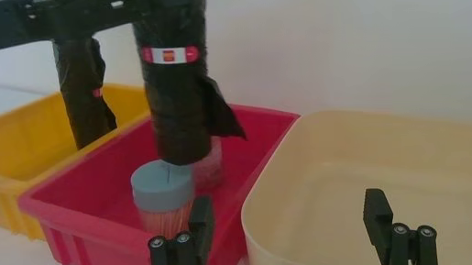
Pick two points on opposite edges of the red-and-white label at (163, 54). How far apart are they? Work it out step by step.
Real size ≈ 3.7 cm
Opposite edges: (142, 55), (198, 54)
Size in pixels = √((198 − 142)² + (55 − 54)²) = 56 px
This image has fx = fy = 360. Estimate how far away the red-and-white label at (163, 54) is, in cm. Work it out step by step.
Depth = focal length × real size / size in pixels = 360 × 3.7 / 56 = 23.8 cm
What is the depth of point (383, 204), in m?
0.161
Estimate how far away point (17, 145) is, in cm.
45.7
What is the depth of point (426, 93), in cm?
46.0
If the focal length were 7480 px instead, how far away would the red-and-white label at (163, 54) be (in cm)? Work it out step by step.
Depth = focal length × real size / size in pixels = 7480 × 3.7 / 56 = 494.2 cm
